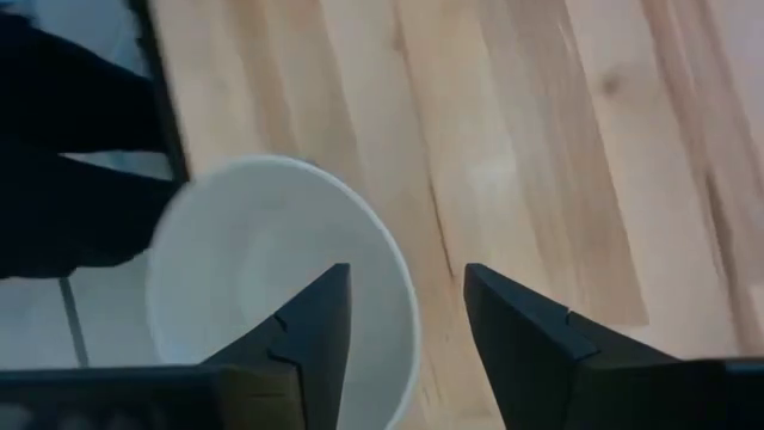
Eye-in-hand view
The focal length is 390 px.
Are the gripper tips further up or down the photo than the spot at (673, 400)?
In the photo, the gripper tips appear further up.
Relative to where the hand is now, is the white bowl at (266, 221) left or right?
I'd say left.
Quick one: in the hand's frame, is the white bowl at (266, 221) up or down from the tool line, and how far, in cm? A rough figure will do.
It's 4 centimeters down.
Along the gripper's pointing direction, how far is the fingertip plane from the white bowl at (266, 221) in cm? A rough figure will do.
Still 15 centimeters.
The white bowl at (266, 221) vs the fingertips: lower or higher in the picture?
In the picture, the white bowl at (266, 221) appears higher than the fingertips.
